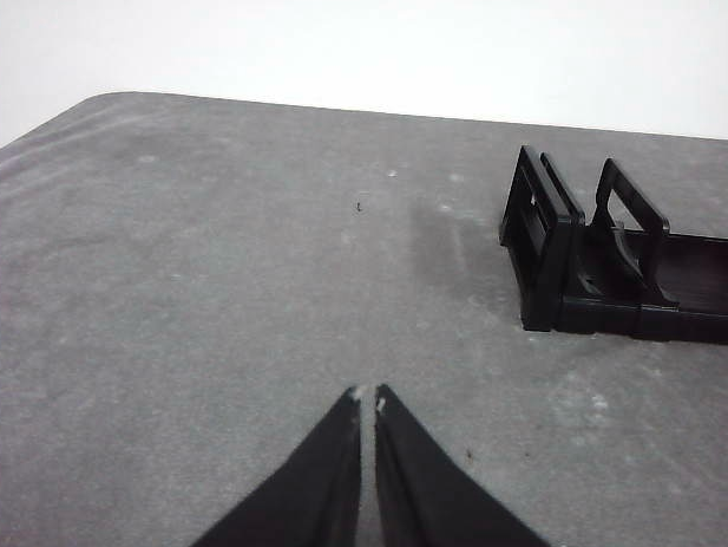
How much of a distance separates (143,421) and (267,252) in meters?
0.165

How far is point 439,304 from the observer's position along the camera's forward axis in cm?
35.2

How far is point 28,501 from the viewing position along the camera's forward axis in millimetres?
219

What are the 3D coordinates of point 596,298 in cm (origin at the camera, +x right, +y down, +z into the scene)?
(14.2, 1.5, 32.8)

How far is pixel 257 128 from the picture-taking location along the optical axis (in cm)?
62.0

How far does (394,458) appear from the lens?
8.9 centimetres

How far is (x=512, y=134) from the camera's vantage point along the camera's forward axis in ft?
2.167

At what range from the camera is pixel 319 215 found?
44.6cm

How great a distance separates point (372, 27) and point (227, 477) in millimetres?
569

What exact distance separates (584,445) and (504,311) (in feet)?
0.356

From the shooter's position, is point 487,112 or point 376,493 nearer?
point 376,493

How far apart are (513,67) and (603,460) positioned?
1.772 feet

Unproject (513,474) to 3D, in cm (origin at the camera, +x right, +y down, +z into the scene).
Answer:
(6.8, 9.2, 24.5)

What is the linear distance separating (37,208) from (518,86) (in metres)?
0.548

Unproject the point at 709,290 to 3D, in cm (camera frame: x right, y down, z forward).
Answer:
(24.5, 1.2, 37.9)

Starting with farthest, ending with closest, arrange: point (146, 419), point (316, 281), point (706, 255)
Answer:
point (706, 255), point (316, 281), point (146, 419)

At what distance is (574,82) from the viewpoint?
67.1 cm

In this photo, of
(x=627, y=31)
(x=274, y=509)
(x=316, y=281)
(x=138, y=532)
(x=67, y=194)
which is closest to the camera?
(x=274, y=509)

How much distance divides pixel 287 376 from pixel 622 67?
1.973 feet

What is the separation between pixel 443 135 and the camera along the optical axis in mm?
643

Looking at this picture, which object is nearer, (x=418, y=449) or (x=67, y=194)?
(x=418, y=449)

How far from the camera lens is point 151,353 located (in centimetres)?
29.6

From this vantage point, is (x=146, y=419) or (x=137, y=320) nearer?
(x=146, y=419)
